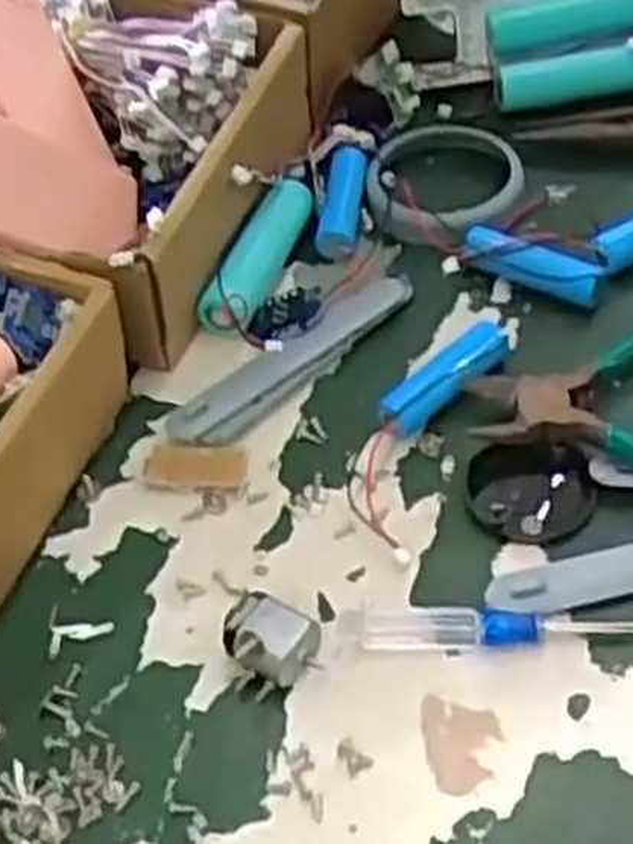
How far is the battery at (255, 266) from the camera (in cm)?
41.9
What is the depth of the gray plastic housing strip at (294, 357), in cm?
39.1
